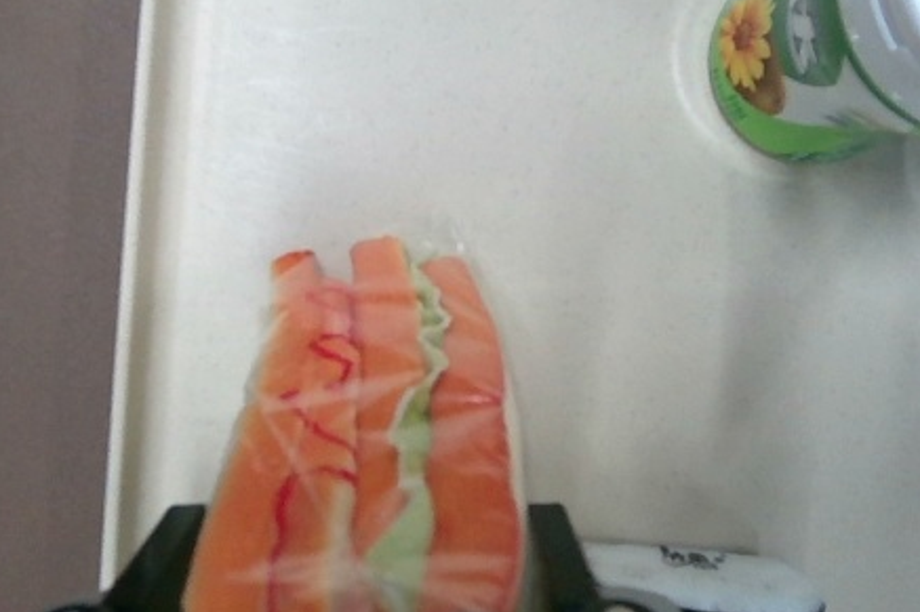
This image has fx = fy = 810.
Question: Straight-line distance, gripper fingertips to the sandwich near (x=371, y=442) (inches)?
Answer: Roughly 1.3 inches

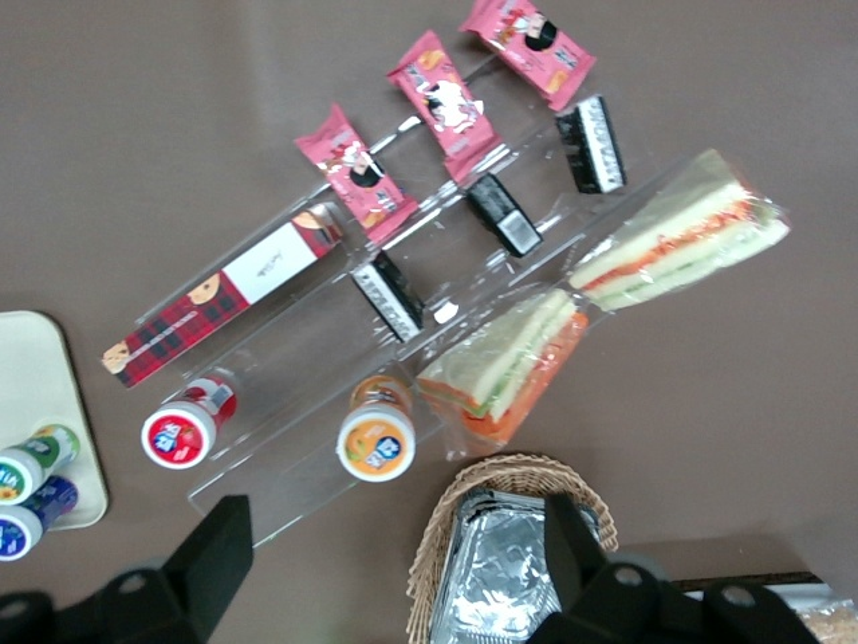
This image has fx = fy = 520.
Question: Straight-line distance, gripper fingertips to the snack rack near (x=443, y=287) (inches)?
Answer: Roughly 16.8 inches

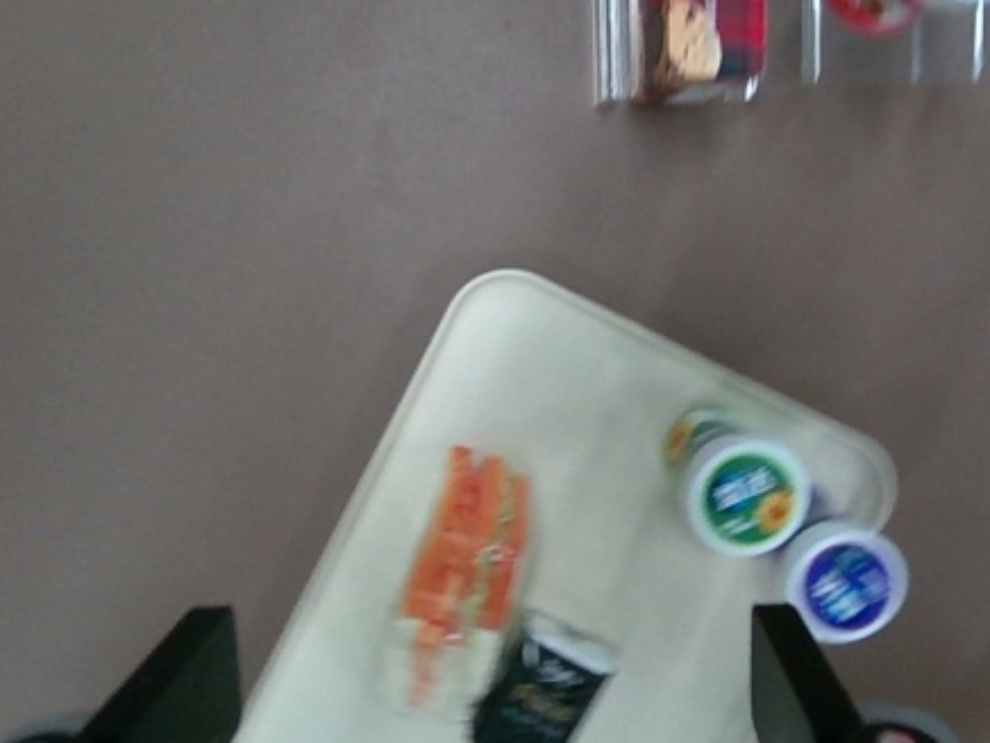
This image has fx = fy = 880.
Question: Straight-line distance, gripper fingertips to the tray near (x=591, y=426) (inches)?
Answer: Roughly 12.6 inches

